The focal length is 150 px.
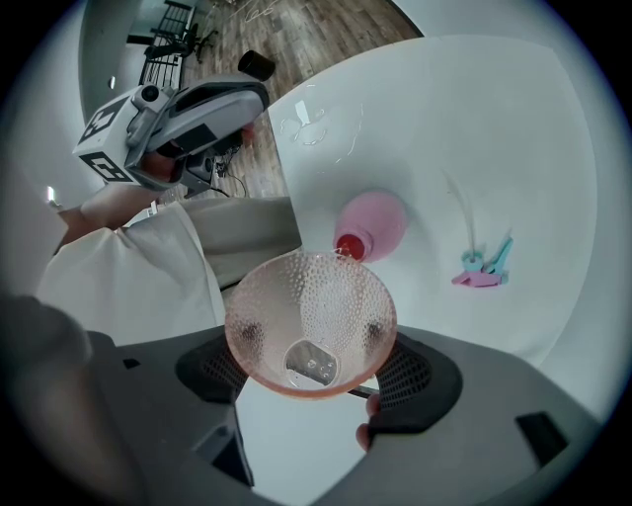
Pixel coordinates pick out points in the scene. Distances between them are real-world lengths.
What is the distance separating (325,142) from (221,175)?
1.818m

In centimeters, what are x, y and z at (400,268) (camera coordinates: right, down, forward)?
(14.5, 2.8, 22.6)

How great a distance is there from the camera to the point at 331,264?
0.089m

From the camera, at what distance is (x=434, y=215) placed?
0.175 m

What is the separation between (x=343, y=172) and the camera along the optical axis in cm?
22.3

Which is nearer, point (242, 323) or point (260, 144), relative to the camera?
point (242, 323)

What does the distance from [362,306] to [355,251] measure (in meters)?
0.038

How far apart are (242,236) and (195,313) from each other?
16.9 centimetres

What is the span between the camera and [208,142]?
0.093 meters

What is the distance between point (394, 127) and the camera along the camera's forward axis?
161 millimetres

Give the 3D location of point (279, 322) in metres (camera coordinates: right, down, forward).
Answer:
(-0.021, 0.047, 0.091)

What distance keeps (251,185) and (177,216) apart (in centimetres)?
139.3

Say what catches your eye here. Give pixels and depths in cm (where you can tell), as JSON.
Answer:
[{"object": "white table", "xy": [474, 139]}, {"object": "clear pinkish dimpled cup", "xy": [311, 321]}, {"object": "rounded pink container", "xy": [374, 224], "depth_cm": 10.9}]

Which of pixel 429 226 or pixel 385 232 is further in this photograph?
pixel 429 226

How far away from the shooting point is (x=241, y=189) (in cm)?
141.4

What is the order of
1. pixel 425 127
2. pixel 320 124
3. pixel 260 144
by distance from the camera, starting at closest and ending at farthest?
pixel 425 127 < pixel 320 124 < pixel 260 144

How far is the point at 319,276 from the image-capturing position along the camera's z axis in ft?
0.300

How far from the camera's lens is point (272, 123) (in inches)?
9.70
